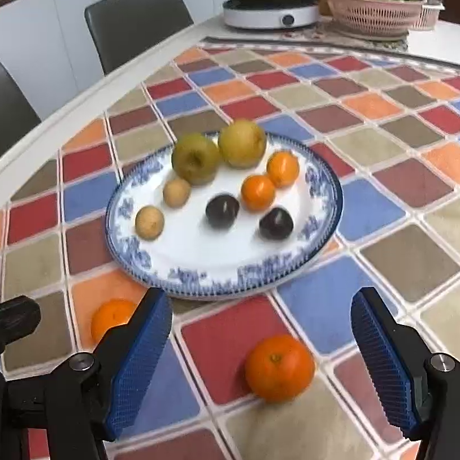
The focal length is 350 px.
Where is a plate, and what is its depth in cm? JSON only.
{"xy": [194, 260], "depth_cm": 27.4}
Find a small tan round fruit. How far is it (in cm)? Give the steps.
Position in the image: (150, 221)
Edge pixels: (149, 205), (149, 240)
Size in the image = 240 − 205 = 35 px
True size ≈ 2.9 cm
Distance = focal length × true size / size in the image = 350 × 2.9 / 35 = 29.0 cm
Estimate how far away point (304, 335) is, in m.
0.22
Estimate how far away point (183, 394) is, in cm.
19.5
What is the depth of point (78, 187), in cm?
36.3
